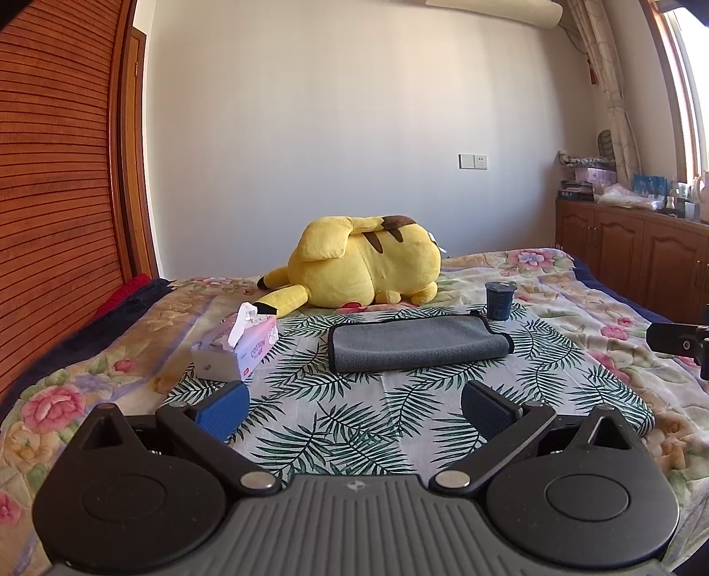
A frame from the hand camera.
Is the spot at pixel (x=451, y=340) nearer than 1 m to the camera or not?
Yes.

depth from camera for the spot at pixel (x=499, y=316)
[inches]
The depth is 24.8 in.

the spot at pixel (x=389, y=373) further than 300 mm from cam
Yes.

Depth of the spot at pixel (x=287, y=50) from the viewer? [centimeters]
The spot at pixel (x=287, y=50) sits about 140.2 cm away.

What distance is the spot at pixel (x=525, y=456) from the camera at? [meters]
I'd say 0.070 m.

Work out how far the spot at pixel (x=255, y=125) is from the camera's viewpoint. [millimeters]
Close to 1553 mm.

